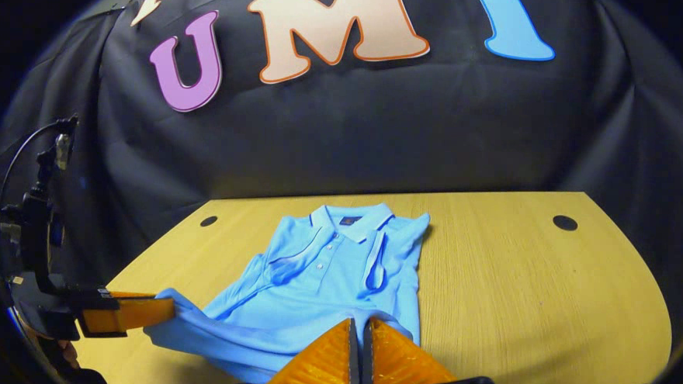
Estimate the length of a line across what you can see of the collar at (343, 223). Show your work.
Physical size ≈ 13.9 cm
Opposite edges: (313, 225), (385, 222)
Size in pixels = √((385 - 313)² + (225 - 222)²) = 72 px
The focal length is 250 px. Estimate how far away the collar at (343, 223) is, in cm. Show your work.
Depth = focal length × physical size / size in pixels = 250 × 13.9 / 72 = 48.3 cm
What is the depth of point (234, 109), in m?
0.48
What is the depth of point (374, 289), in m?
0.31
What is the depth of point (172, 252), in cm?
47.0
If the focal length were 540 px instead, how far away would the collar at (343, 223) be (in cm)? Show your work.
Depth = focal length × physical size / size in pixels = 540 × 13.9 / 72 = 104.2 cm
